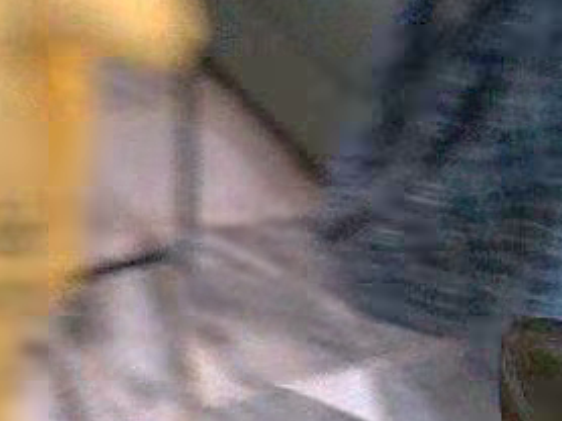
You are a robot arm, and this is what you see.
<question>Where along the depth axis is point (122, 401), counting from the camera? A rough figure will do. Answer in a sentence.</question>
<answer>Looking through the camera, point (122, 401) is about 38 inches away.</answer>
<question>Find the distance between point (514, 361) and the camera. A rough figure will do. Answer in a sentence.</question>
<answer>Point (514, 361) sits 4 inches from the camera.</answer>
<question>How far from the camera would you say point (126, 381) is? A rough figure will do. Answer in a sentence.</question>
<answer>The camera sees point (126, 381) at a depth of 39 inches.</answer>
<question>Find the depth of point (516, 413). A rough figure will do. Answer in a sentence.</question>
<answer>By my estimate, point (516, 413) is 4 inches from the camera.</answer>
